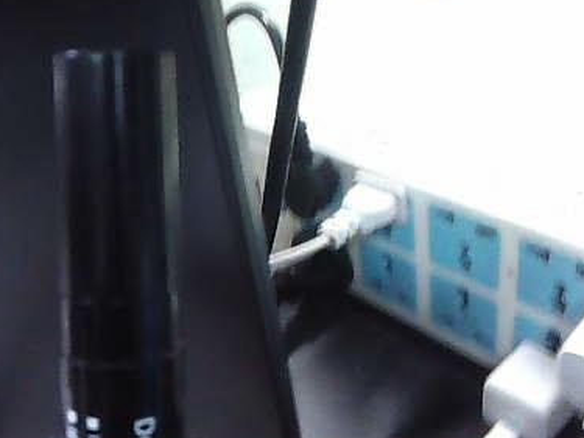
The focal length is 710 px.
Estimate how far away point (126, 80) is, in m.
0.078
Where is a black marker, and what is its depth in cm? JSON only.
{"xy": [116, 97], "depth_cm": 7.8}
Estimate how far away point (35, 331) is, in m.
0.193
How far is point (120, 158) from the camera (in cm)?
8.0
